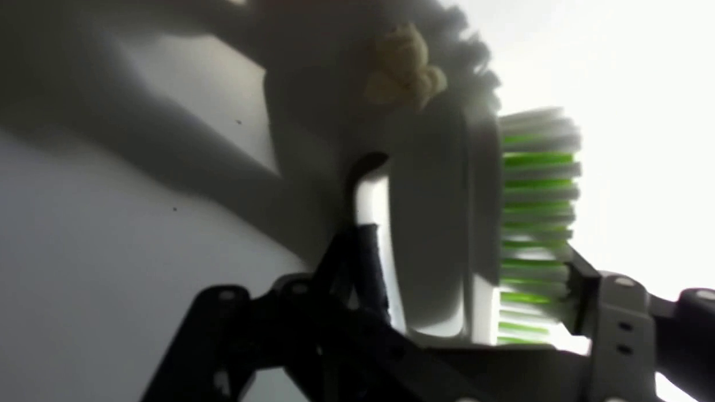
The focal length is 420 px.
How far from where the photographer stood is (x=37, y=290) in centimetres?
15.7

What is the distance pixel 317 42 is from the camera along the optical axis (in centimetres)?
12.9

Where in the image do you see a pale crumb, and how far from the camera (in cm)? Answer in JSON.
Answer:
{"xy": [407, 69], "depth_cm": 12.7}

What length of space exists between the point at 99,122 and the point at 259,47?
0.057 metres

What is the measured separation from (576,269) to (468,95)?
0.208ft

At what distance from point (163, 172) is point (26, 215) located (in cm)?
5.1

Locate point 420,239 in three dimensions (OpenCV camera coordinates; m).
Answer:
(0.023, 0.014, 0.156)

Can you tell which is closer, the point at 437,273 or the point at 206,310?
the point at 206,310

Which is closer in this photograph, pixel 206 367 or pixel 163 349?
pixel 206 367

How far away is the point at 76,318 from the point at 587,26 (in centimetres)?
20.7

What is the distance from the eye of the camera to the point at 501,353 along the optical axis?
9.4 cm

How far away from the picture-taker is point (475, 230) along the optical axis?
5.20 inches

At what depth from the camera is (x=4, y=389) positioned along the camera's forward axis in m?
0.173

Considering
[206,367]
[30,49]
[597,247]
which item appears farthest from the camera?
[597,247]

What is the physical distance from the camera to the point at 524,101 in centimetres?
13.9

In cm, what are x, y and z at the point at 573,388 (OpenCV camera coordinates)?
(4.1, 3.6, 8.0)

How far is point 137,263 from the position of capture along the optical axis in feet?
0.508

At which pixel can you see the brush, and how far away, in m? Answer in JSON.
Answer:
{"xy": [432, 226], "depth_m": 0.154}

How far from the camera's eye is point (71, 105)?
5.22 inches
